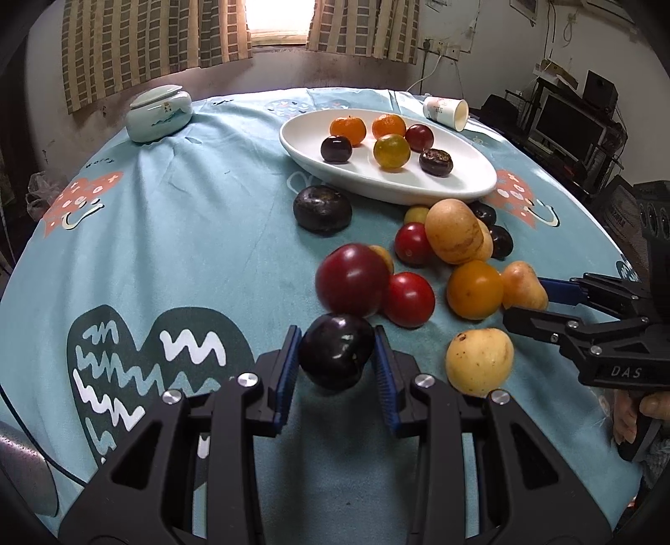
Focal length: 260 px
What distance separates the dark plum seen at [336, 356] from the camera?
9.9 cm.

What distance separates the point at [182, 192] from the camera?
22.1 cm.

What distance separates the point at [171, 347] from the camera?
12.2 cm.

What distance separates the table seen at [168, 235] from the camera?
17.9 cm.

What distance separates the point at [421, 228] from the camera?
17.4 cm.

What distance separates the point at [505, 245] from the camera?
18.6 cm.

